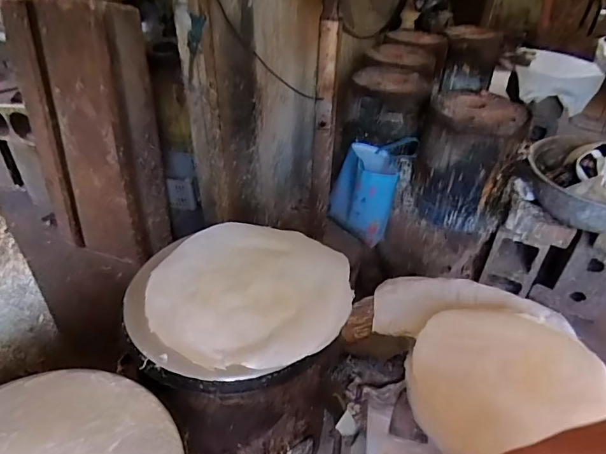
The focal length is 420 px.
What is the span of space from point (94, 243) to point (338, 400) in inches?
62.94

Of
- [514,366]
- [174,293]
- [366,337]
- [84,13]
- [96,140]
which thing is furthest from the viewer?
[96,140]

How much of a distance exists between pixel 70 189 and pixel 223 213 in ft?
3.002

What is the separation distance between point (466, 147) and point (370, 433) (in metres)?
1.223

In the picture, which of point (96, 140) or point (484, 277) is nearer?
point (96, 140)

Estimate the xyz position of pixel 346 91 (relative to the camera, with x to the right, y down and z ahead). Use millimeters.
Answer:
(182, -565, 1765)

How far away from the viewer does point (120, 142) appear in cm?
171.9

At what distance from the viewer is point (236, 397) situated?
0.671 meters

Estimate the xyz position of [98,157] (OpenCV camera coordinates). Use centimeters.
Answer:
(-87.7, -29.9, 181.1)

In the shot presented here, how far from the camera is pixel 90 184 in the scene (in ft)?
6.237

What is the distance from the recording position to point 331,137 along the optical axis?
1.563 m

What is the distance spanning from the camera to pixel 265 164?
1764 millimetres

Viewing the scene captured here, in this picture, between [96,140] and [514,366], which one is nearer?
[514,366]

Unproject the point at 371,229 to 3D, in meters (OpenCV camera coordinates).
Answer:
(0.306, 0.013, 1.887)

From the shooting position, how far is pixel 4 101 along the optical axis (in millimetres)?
2213

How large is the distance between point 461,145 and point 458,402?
1124mm

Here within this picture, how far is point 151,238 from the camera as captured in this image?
6.217ft

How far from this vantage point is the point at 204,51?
54.58 inches

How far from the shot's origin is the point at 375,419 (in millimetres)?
816

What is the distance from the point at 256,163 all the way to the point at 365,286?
28.76 inches

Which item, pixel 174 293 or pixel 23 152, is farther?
pixel 23 152

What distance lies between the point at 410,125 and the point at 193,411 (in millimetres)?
1522

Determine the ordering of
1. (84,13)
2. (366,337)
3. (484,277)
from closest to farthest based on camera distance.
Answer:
(366,337)
(84,13)
(484,277)
